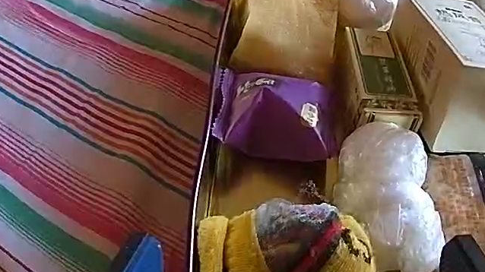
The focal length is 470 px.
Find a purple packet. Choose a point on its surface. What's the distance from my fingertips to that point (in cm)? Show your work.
Where the fingertips would meet: pixel (298, 236), depth: about 13.1 cm
Purple packet: pixel (266, 115), depth: about 21.1 cm
Forward = object depth - fingertip depth = 21.1 - 13.1 = 8.0 cm
Right of the fingertips: about -1.5 cm
Down from the fingertips: about -3.4 cm
Total distance = sqrt(forward^2 + right^2 + down^2) = sqrt(8.0^2 + (-1.5)^2 + (-3.4)^2) = 8.8 cm
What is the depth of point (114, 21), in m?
0.280
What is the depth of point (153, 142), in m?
0.225
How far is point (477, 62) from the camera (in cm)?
19.9
